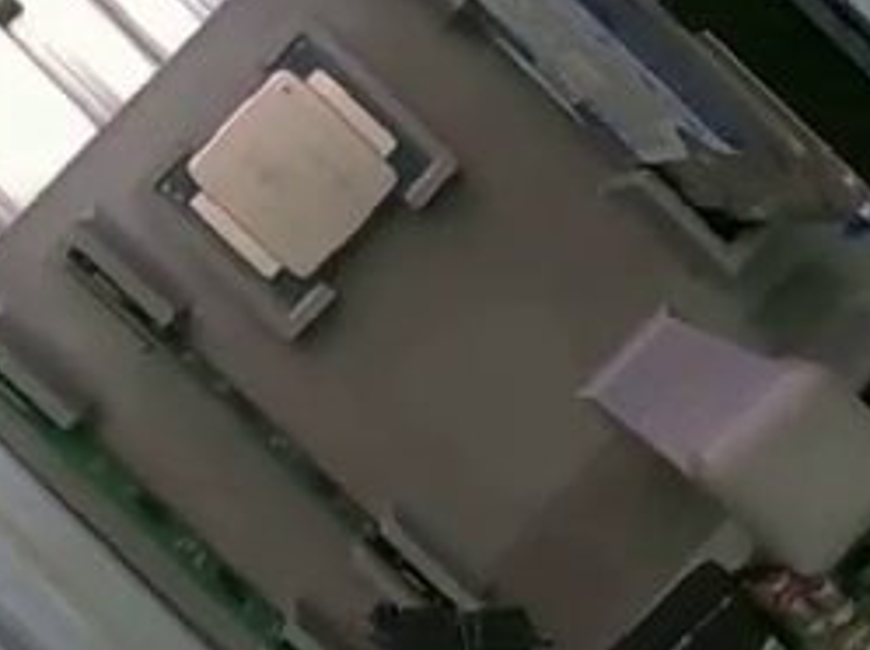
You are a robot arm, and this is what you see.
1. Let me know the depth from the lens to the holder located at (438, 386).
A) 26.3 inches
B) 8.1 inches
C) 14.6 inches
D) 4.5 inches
C
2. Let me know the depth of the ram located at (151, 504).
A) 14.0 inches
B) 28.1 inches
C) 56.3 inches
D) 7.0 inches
A
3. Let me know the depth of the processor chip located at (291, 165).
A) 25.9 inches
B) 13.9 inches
B
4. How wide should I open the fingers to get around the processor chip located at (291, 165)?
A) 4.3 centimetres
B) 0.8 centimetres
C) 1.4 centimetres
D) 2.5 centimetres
A
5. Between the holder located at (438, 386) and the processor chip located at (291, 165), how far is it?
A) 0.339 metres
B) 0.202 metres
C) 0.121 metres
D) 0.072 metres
D
